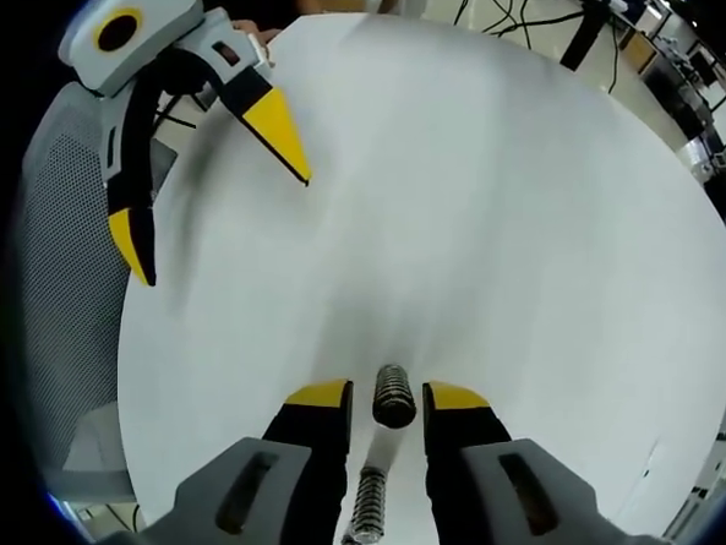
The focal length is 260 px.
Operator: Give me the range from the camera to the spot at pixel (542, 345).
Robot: 12.9 cm from the camera.
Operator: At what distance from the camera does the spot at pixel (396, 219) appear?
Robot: About 15.2 cm from the camera.
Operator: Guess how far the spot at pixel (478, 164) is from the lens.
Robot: About 15.5 cm.
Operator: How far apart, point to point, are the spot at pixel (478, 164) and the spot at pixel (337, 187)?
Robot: Around 9.8 cm.
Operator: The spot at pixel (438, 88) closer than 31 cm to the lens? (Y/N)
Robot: Y
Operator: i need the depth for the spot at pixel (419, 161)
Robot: Maybe 15.9 cm.
